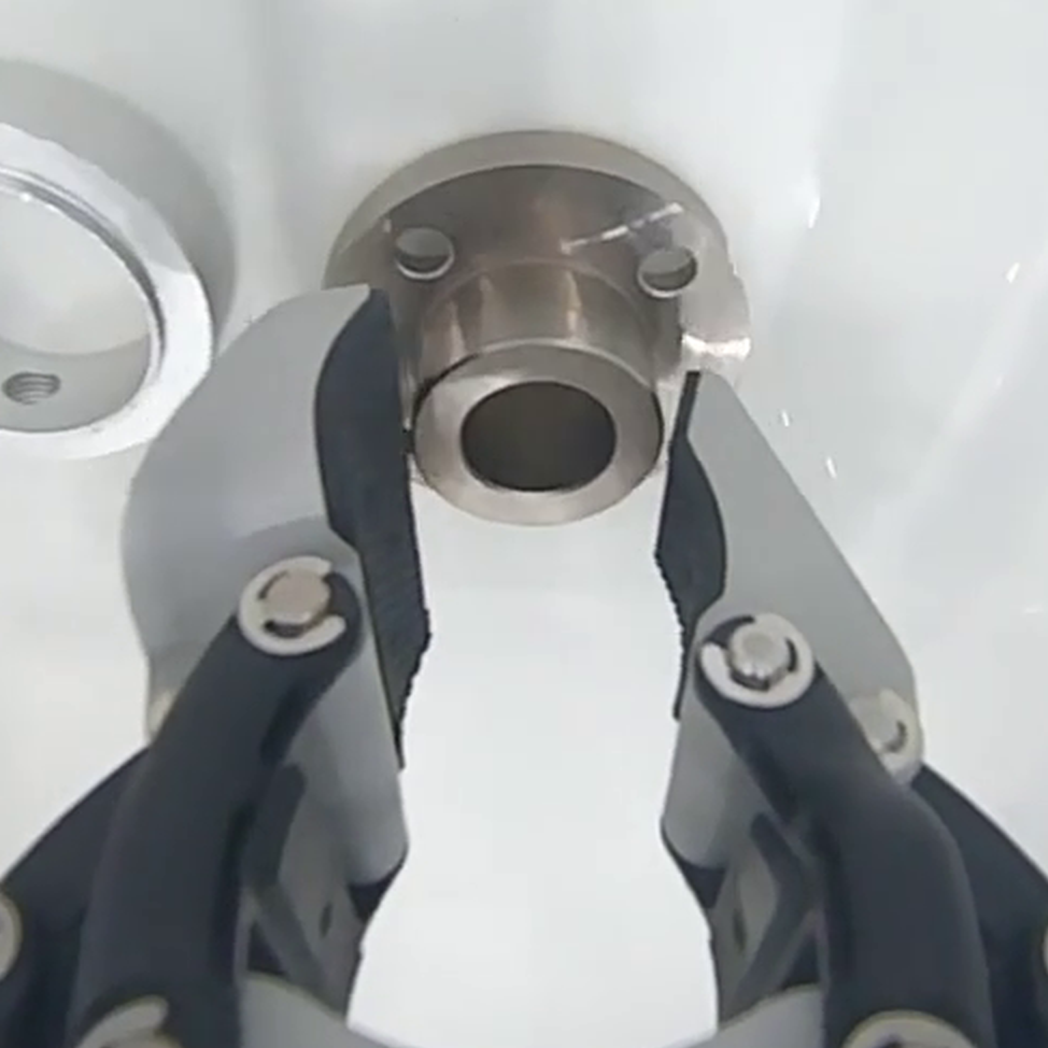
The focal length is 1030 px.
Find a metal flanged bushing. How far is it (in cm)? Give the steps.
Location: (534, 353)
Opposite edges: (469, 141), (635, 489)
Span in pixels = sqrt((635 - 469)^2 + (489 - 141)^2) = 386 px
Real span: about 4.7 cm
Distance = focal length * real span / span in pixels = 1030 * 4.7 / 386 = 12.5 cm
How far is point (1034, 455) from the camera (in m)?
0.157
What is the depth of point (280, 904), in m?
0.076
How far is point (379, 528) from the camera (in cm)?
10.7
